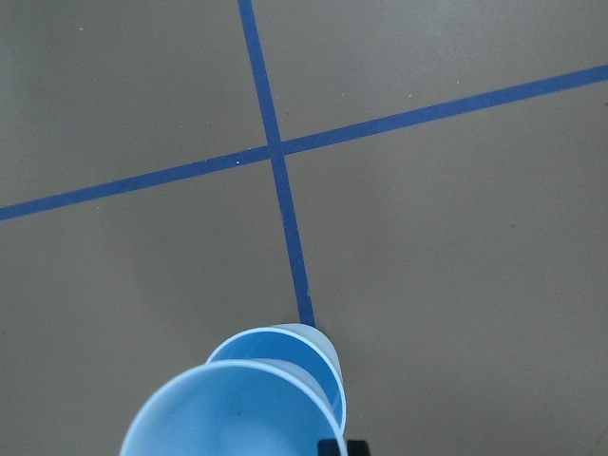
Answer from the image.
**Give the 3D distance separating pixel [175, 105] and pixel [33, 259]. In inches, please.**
roughly 6.3 in

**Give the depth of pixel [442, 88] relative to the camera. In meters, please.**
It's 0.298 m away.

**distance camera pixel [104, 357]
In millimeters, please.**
It's roughly 322 mm from the lens.

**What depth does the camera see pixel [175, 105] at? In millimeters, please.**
Approximately 326 mm.

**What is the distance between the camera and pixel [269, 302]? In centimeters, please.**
Estimated at 30.6 cm.

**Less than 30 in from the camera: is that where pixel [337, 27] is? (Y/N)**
Y

